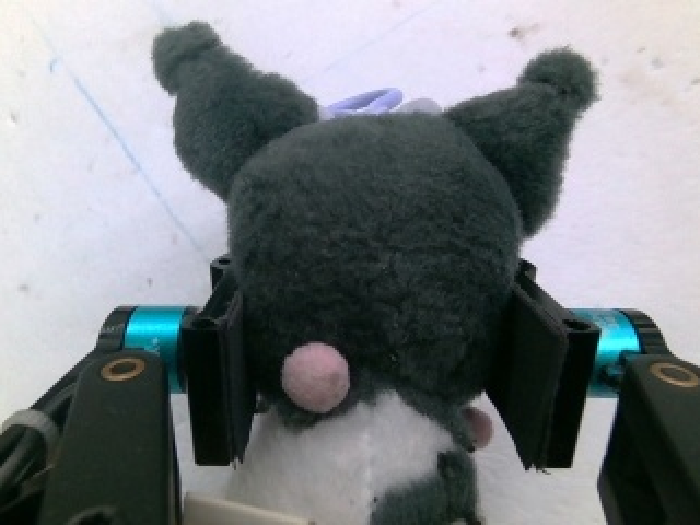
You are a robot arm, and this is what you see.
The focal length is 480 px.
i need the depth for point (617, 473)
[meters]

Roughly 0.070m from the viewpoint.

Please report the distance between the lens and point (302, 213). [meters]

0.074m from the camera.

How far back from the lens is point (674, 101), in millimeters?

Point (674, 101) sits about 198mm away.

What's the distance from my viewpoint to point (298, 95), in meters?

Approximately 0.087m.

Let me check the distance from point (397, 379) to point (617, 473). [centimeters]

I'd say 3.4cm.

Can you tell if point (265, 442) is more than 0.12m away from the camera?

Nope

